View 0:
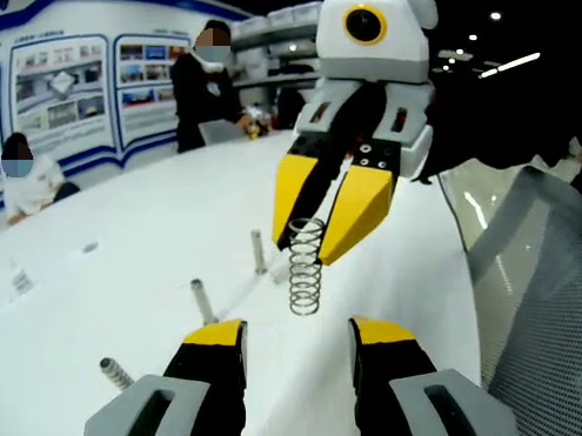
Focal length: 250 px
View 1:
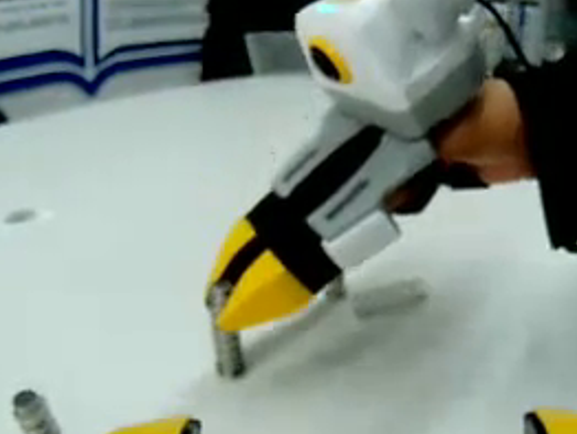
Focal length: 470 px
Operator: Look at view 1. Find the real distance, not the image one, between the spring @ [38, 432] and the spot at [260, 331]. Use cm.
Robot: 16 centimeters
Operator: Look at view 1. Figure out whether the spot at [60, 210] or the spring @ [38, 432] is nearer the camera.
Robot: the spring @ [38, 432]
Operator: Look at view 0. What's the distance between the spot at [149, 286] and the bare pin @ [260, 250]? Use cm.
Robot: 16 centimeters
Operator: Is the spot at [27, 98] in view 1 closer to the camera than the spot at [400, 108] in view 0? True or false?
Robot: false
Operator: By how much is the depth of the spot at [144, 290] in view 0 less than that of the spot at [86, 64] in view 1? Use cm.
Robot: 180 centimeters
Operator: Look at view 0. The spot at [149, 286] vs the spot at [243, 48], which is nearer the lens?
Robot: the spot at [149, 286]
